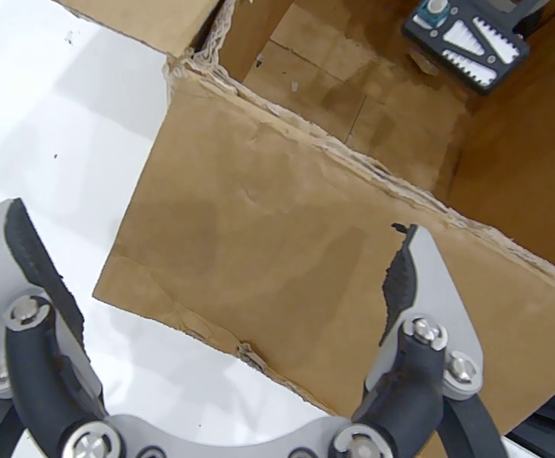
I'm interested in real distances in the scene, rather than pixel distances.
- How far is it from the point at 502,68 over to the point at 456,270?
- Best guess: 0.127 m.
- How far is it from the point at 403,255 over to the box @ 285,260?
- Best guess: 0.068 m.
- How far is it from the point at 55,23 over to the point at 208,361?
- Best guess: 0.321 m.
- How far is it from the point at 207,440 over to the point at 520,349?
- Best guess: 0.201 m.
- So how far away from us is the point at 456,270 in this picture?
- Around 0.160 m.
